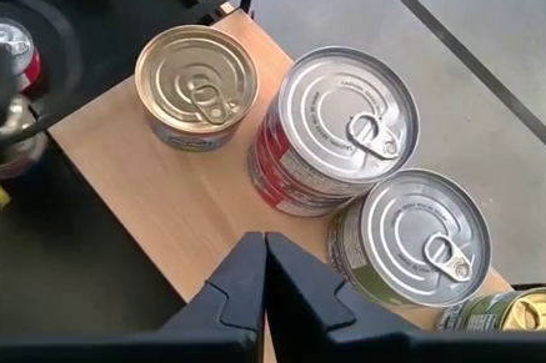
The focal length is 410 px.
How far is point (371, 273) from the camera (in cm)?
24.4
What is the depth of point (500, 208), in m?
1.464
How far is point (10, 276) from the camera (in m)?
0.403
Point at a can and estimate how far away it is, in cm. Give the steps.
Position in the image: (195, 74)
Edge pixels: (144, 106), (255, 66)
Apparent size = √((255 - 144)² + (106 - 66)²) = 118 px
True size ≈ 8.3 cm
Depth = focal length × true size / apparent size = 410 × 8.3 / 118 = 28.8 cm
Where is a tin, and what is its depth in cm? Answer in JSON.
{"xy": [537, 309], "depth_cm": 24.5}
